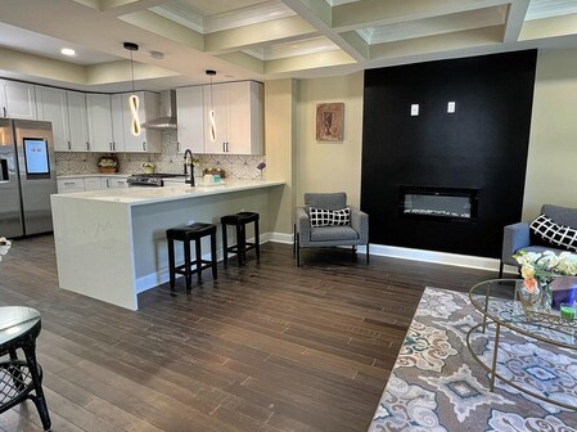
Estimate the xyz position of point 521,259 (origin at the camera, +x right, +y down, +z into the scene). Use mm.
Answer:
(1575, 287, 2054)

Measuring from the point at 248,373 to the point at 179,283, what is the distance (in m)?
1.89

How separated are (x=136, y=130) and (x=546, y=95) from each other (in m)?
4.59

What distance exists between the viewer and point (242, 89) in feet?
16.5

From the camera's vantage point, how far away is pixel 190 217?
13.4 feet

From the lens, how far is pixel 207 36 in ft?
12.1

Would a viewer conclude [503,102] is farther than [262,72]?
No

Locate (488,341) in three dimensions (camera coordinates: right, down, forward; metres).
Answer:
(1.51, 0.93, 2.32)

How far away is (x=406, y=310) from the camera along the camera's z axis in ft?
9.56

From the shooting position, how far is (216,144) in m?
5.47

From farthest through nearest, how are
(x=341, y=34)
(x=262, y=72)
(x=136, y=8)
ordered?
(x=262, y=72), (x=341, y=34), (x=136, y=8)

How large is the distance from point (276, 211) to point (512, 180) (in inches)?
133

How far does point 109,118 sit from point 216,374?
20.2ft

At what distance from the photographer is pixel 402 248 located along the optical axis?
4.44m

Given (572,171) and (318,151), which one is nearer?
(572,171)

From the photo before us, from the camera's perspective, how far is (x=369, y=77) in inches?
172

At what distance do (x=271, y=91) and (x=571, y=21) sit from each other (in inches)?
148

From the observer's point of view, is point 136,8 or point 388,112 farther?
point 388,112

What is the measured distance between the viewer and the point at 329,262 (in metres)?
4.32

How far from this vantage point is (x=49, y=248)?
5243mm

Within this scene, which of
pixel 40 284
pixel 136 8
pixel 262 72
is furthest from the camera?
pixel 262 72

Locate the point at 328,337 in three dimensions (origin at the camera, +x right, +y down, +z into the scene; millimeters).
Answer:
(327, 931, 2541)

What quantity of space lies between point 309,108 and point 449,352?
154 inches
